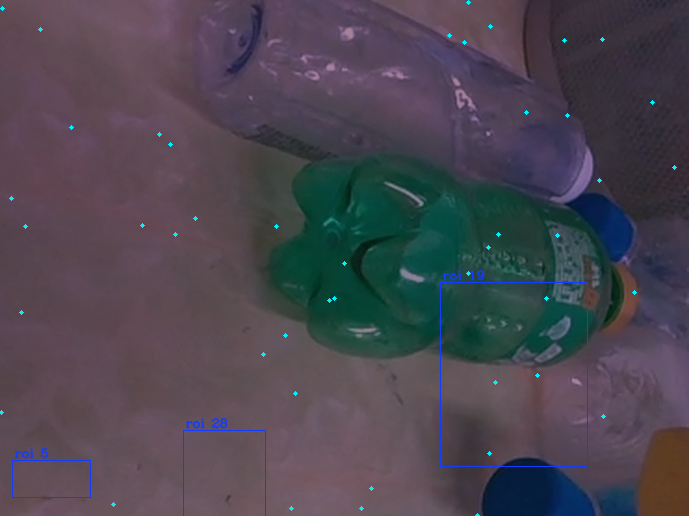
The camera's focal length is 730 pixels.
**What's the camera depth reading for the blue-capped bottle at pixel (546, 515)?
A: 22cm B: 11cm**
A

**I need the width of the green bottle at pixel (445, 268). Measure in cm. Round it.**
5cm

